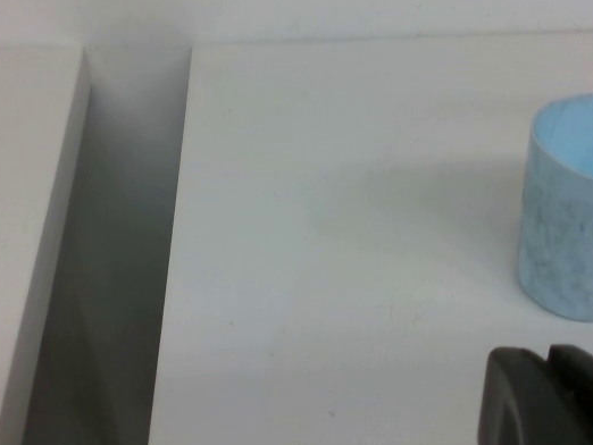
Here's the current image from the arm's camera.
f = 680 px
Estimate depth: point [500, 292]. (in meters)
About 0.366 meters.

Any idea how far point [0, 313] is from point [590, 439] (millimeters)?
~324 millimeters

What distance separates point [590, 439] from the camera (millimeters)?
It's roughly 83 millimeters from the lens.

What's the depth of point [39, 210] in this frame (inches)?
About 16.3 inches.

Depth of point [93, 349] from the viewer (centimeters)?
Close to 83.0 centimeters.

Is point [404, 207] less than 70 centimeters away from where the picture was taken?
yes

